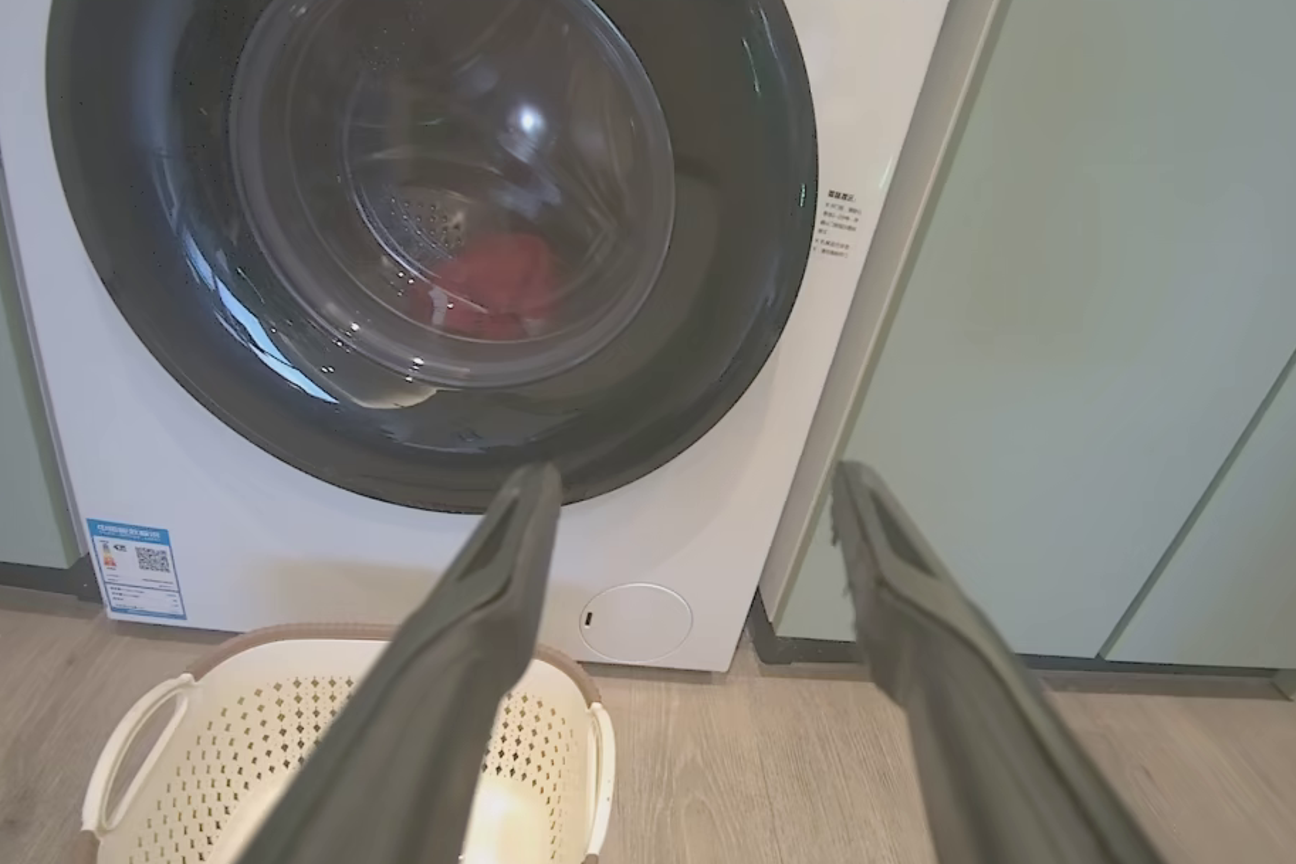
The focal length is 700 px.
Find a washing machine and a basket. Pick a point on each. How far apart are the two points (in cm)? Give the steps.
Washing machine: at (445, 161), depth ≈ 50.2 cm
Basket: at (256, 700), depth ≈ 54.3 cm
Difference across the image ≈ 44.5 cm
Depth difference = 54.3 - 50.2 = 4.1 cm
Total distance = sqrt(difference across the image^2 + depth difference^2) = sqrt(44.5^2 + 4.1^2) = 44.7 cm
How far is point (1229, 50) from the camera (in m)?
0.506
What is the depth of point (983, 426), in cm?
64.6
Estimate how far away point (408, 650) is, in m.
0.074
